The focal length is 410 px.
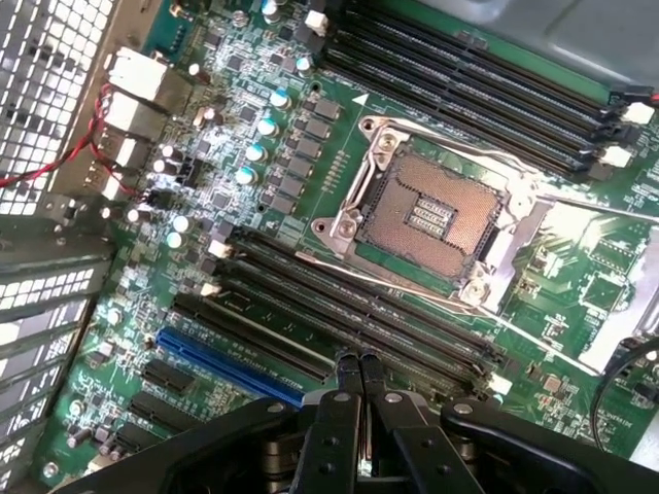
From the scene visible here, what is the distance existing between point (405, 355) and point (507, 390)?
0.049 metres

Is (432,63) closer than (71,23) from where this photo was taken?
No

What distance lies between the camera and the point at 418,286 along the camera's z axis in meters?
0.203

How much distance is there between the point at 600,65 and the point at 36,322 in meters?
0.281

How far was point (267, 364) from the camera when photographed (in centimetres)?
21.5

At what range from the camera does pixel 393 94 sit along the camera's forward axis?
0.194m

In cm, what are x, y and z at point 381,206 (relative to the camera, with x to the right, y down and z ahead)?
(2.6, -2.2, 20.0)

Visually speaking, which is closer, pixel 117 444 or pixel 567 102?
pixel 567 102

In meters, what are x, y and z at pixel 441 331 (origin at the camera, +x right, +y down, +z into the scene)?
(0.055, 0.040, 0.200)

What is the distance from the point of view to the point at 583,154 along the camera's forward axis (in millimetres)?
186

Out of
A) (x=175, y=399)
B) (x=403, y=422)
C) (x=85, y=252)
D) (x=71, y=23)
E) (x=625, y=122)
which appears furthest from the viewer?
(x=175, y=399)

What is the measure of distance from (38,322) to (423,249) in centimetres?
18.5

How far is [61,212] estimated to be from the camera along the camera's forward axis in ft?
0.625

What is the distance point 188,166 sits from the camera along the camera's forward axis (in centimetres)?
20.2

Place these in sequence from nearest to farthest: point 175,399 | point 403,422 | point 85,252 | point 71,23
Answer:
point 403,422 < point 71,23 < point 85,252 < point 175,399

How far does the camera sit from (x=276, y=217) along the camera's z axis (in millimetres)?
208

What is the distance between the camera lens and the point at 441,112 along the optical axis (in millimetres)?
193

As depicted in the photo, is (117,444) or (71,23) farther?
(117,444)

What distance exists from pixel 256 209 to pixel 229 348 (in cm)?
7.6

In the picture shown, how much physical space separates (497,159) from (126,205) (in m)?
0.192

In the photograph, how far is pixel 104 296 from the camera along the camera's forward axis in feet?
0.726

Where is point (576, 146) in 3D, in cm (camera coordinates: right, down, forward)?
(11.5, -4.9, 18.6)

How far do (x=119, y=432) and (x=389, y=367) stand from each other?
148mm
